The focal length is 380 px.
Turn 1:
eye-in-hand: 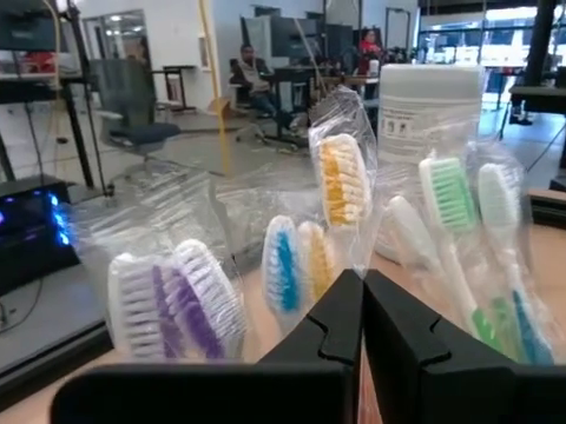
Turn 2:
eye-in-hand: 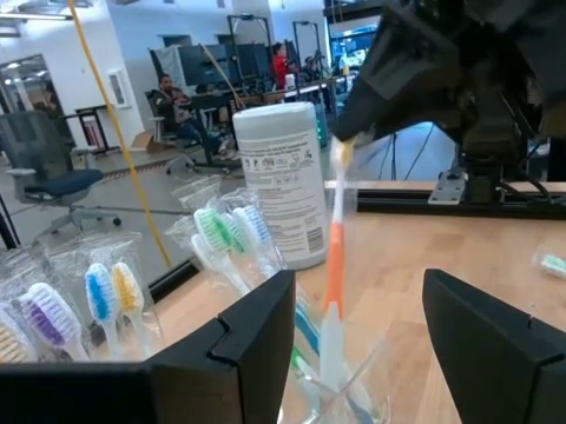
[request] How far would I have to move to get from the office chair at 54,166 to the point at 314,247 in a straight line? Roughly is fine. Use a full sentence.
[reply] Measured in 3D, the distance from the office chair at 54,166 to the point at 314,247 is 3.6 m.
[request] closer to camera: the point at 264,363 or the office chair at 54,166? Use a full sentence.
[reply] Of the point at 264,363 and the office chair at 54,166, the camera is closer to the point at 264,363.
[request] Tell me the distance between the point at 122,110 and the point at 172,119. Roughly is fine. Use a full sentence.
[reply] The direct distance between the point at 122,110 and the point at 172,119 works out to 1.1 m.
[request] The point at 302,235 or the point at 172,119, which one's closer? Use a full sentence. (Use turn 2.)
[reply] Between the point at 172,119 and the point at 302,235, the lens is nearest to the point at 302,235.
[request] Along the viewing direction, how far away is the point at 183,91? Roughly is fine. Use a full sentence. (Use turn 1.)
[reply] Along the camera's viewing axis, the point at 183,91 is 5.8 m out.
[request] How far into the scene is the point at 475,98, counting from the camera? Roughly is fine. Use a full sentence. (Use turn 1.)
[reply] The distance from the camera to the point at 475,98 comes out to 0.4 m.
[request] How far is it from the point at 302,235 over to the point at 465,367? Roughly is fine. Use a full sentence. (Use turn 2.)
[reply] Taking depth into account, the point at 302,235 and the point at 465,367 are 0.4 m apart.
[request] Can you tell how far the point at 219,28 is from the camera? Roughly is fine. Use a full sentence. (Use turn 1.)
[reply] Measured from the camera, the point at 219,28 is 5.4 m away.
